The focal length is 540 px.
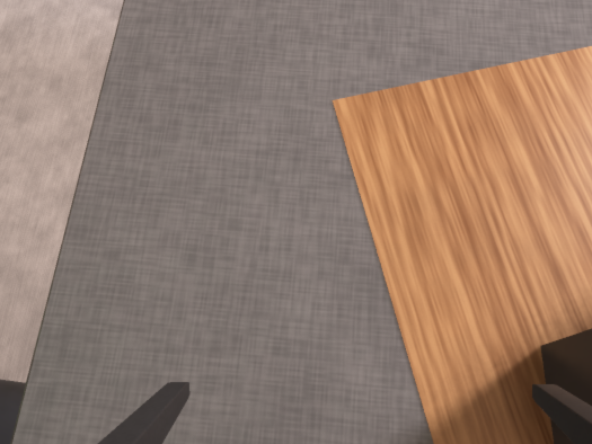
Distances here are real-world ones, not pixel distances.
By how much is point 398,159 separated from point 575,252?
11.2 cm

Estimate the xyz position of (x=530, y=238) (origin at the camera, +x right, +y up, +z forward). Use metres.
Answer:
(0.133, -0.009, 0.304)

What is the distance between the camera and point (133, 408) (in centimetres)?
27.8

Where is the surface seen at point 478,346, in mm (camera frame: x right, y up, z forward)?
(96, -66, 284)

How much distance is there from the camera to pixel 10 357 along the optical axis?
0.920 m

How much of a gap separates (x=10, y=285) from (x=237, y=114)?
31.69 inches

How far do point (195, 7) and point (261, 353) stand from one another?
0.778 feet

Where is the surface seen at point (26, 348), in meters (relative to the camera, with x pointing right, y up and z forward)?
(-0.460, -0.216, 0.925)

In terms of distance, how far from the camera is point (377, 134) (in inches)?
12.96

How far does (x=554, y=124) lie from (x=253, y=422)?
0.814ft

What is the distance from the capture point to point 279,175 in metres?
0.322

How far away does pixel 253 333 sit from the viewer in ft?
0.950

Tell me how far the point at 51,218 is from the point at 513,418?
3.069 ft

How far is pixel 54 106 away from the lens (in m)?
1.093

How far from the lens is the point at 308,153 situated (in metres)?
0.326

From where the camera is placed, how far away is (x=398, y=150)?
32.5 cm

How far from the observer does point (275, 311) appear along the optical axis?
11.55 inches
